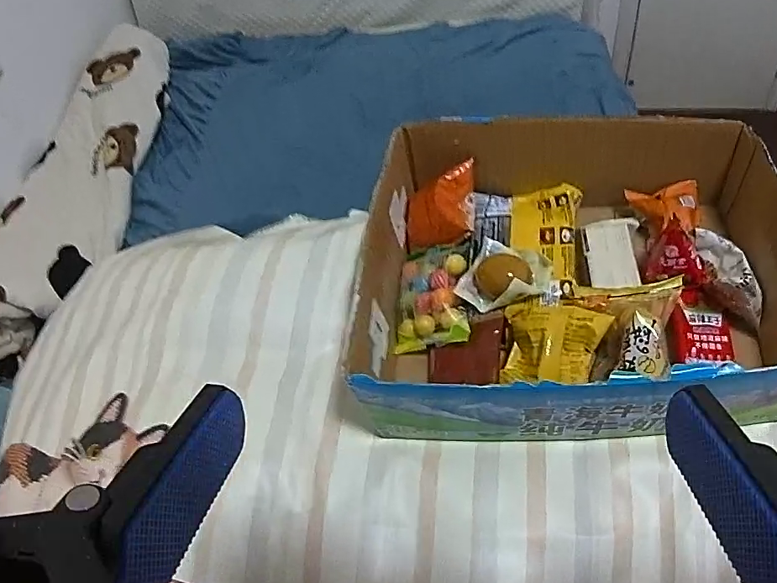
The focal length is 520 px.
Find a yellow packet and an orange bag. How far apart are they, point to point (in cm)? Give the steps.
Yellow packet: pixel (544, 214), depth ~ 45.6 cm
Orange bag: pixel (442, 207), depth ~ 44.4 cm
Difference in the image plane ~ 9.1 cm
Depth difference = 45.6 - 44.4 = 1.2 cm
Straight-line distance = sqrt(difference in the image plane**2 + depth difference**2) = sqrt(9.1**2 + 1.2**2) = 9.2 cm
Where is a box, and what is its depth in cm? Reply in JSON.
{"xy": [522, 154], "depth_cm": 47.0}
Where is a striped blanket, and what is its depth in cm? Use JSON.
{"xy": [554, 536], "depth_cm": 31.8}
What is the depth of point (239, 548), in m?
0.308
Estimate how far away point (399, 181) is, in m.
0.455
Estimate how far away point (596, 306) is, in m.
0.379
